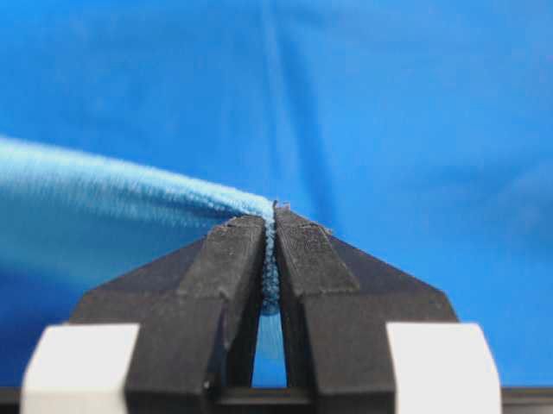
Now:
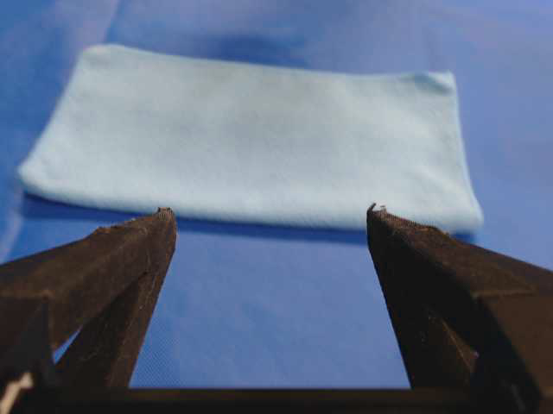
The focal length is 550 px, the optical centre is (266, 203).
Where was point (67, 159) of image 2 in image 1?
out of view
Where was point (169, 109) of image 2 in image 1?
out of view
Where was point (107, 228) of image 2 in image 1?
on the gripper
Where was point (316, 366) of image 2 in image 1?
out of view
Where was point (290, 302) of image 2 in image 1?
out of view
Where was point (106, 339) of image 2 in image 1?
on the gripper
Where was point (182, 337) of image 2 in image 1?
out of view
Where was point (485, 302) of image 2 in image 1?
on the gripper
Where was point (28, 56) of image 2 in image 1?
out of view
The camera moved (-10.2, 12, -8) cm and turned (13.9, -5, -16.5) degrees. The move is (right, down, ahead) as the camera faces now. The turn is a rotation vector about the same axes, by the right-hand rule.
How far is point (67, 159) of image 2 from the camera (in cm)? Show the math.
Same point in image 1: out of view, so can't triangulate
Depth ≈ 35.3 cm
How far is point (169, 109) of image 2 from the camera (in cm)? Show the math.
Same point in image 1: out of view, so can't triangulate
Depth ≈ 38.7 cm
